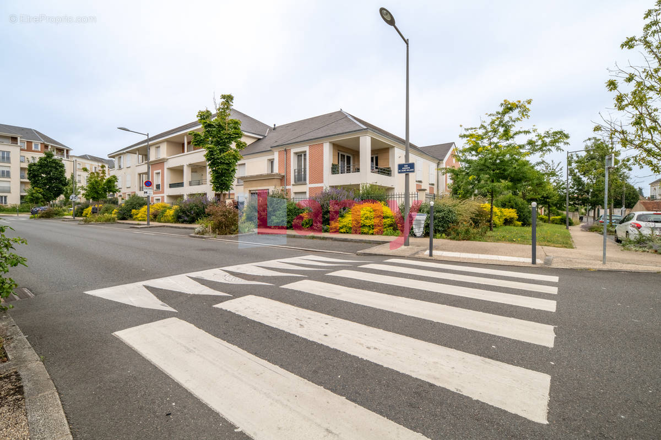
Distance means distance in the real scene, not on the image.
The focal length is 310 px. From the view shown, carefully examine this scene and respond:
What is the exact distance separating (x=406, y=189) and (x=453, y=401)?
30.2ft

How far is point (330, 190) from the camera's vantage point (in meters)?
16.4

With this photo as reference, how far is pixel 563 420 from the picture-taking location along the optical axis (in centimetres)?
198

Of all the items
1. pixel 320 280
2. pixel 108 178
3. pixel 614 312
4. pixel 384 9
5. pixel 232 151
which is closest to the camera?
pixel 614 312

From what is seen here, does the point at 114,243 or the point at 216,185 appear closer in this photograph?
the point at 114,243

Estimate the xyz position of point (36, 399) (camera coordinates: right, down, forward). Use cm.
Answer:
(-209, 128, 219)

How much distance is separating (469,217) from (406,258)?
5.87m

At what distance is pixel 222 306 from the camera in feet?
14.0

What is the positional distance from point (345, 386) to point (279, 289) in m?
2.87

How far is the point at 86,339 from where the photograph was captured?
3273 millimetres

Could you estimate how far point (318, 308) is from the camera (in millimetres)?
4105

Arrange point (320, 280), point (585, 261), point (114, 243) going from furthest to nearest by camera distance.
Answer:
point (114, 243) > point (585, 261) > point (320, 280)

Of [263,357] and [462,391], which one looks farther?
[263,357]

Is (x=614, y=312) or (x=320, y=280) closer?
(x=614, y=312)

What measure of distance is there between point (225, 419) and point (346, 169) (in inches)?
851

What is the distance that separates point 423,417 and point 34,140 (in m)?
88.0

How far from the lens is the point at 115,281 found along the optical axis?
18.8ft

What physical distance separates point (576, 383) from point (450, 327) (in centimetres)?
121

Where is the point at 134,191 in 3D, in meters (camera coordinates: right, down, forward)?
(-25.24, -3.73, 39.56)

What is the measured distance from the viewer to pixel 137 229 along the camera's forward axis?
20.3 meters

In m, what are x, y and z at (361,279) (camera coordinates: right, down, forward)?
(0.57, 1.11, 5.70)

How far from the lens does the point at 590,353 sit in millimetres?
2879

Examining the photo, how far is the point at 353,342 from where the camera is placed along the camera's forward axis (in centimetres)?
311
